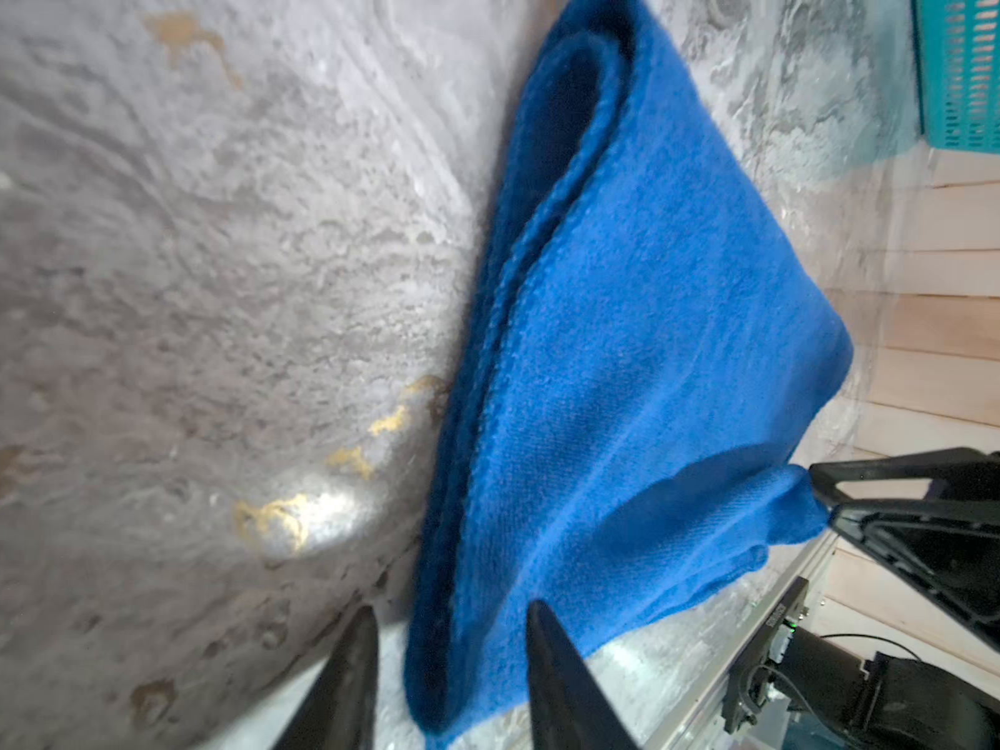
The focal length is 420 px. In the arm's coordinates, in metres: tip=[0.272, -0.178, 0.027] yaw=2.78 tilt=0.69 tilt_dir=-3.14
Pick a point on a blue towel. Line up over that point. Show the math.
Blue towel: at (658, 352)
Going straight down, the gripper lands at: (421, 600)
Gap right in the image ≈ 0.079 m
Gap up in the image ≈ 0.051 m
Image right, in the arm's axes = (cos(yaw), sin(yaw)) = (cos(2.78), sin(2.78)) = (-0.935, 0.354)
Image up, in the arm's axes = (-sin(yaw), cos(yaw)) = (-0.354, -0.935)
Move = gap right × image right + gap up × image up = 0.079 × (-0.935, 0.354) + 0.051 × (-0.354, -0.935) = (-0.092, -0.020) m
Goal = tip + move = (0.272, -0.178) + (-0.092, -0.020) = (0.180, -0.198) m
Length of the move = √((-0.092)² + (-0.020)²) = 0.094 m
Already lined up (within 0.02 m)? 0.094 ≥ 0.02, so no
